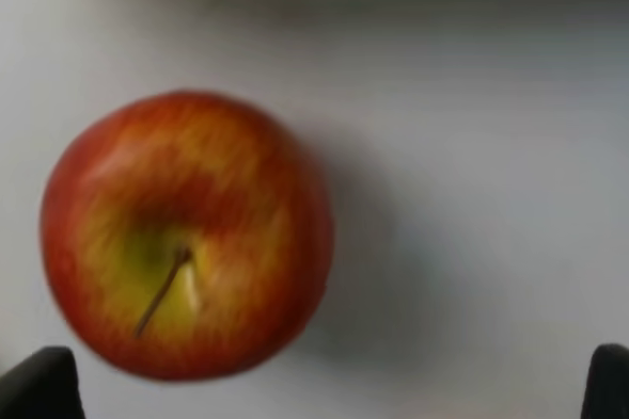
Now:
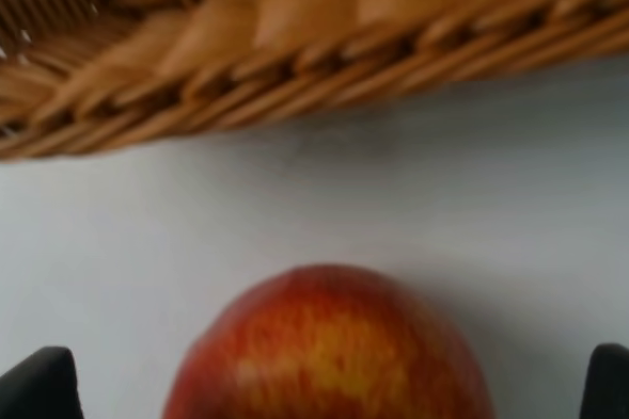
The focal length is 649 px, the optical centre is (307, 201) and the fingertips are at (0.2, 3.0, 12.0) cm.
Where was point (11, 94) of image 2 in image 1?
out of view
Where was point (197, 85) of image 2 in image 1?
out of view
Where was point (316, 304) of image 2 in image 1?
[196, 104]
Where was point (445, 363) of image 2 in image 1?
[293, 166]
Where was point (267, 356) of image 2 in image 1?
[145, 132]
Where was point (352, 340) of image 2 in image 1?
[219, 130]
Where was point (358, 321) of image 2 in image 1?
[227, 119]
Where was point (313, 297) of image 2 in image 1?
[195, 101]
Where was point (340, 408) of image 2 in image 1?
[196, 181]
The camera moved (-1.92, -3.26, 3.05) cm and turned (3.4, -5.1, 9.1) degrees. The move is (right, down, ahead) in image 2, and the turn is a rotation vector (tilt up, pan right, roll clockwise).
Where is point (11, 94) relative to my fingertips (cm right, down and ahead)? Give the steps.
Match in image 1: out of view, so can't triangulate
Depth ~ 14.5 cm
Right of the camera = (x - centre x) * depth / focal length = (11 - 307) * 14.5 / 649 = -6.6 cm
Down from the camera = (y - centre y) * depth / focal length = (94 - 201) * 14.5 / 649 = -2.4 cm
From the fingertips = (right, down, depth) - fingertips = (-6.6, -2.4, 14.5) - (0.2, 3.0, 12.0) = (-6.8, -5.4, 2.5) cm
Would the fingertips close on that exact spot? no
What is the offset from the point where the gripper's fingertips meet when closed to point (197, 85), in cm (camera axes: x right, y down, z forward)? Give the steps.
Match in image 1: out of view, so can't triangulate
Depth ~ 13.1 cm
Right of the camera = (x - centre x) * depth / focal length = (197 - 307) * 13.1 / 649 = -2.2 cm
Down from the camera = (y - centre y) * depth / focal length = (85 - 201) * 13.1 / 649 = -2.3 cm
From the fingertips = (right, down, depth) - fingertips = (-2.2, -2.3, 13.1) - (0.2, 3.0, 12.0) = (-2.4, -5.3, 1.1) cm
Would the fingertips close on that exact spot? no
